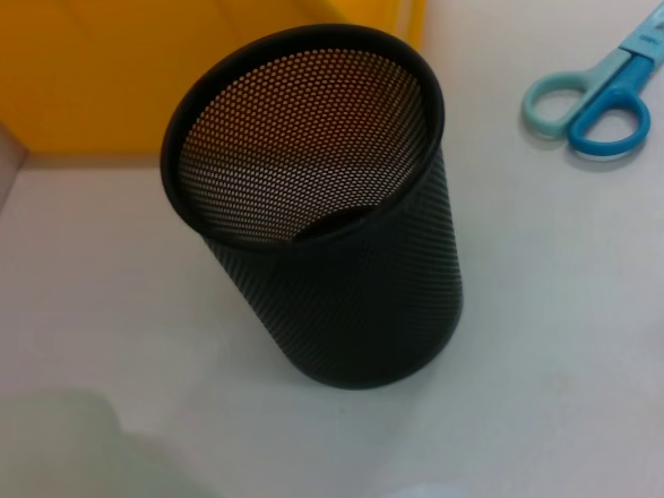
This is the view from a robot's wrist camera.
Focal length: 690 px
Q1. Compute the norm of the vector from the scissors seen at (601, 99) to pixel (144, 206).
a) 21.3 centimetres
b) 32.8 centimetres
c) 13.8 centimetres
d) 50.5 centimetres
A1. a

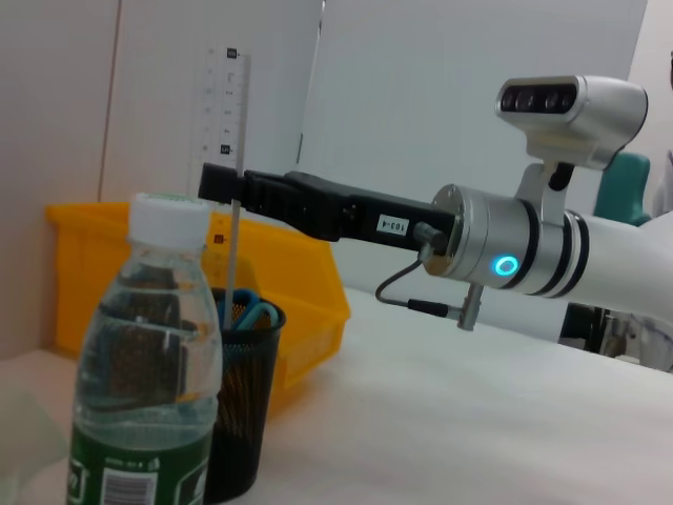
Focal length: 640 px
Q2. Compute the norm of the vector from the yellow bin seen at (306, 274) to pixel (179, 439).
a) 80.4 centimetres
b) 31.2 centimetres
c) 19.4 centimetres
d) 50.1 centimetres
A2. b

